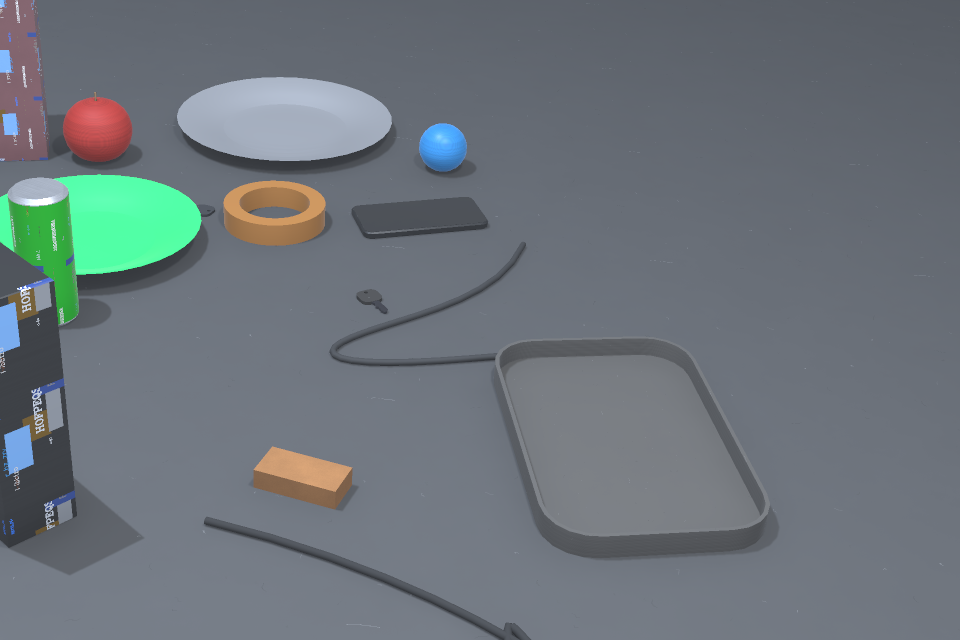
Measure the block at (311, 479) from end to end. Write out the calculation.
Actual size: about 7.6 cm
Edges: (257, 465), (347, 489)
Size in pixels = sqrt((347 - 257)^2 + (489 - 465)^2) = 93 px
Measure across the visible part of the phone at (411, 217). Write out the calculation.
Actual size: about 14.4 cm
Edges: (356, 222), (482, 212)
Size in pixels = sqrt((482 - 356)^2 + (222 - 212)^2) = 126 px
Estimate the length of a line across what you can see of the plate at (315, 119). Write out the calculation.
Actual size: about 26.0 cm
Edges: (177, 119), (390, 119)
Size in pixels = 390 - 177 = 213 px
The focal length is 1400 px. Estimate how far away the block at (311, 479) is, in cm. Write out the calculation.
Depth = focal length * actual size / size in pixels = 1400 * 7.6 / 93 = 114.4 cm
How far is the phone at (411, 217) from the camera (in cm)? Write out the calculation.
Depth = focal length * actual size / size in pixels = 1400 * 14.4 / 126 = 160.0 cm
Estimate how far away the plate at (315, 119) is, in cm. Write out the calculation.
Depth = focal length * actual size / size in pixels = 1400 * 26.0 / 213 = 170.9 cm
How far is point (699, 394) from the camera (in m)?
1.288
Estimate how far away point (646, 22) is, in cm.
220.3
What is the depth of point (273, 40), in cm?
201.8
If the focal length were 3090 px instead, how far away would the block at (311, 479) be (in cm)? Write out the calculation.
Depth = focal length * actual size / size in pixels = 3090 * 7.6 / 93 = 252.5 cm
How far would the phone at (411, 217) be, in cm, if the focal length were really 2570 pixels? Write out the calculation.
Depth = focal length * actual size / size in pixels = 2570 * 14.4 / 126 = 293.7 cm
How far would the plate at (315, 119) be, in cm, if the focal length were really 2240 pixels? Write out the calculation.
Depth = focal length * actual size / size in pixels = 2240 * 26.0 / 213 = 273.4 cm
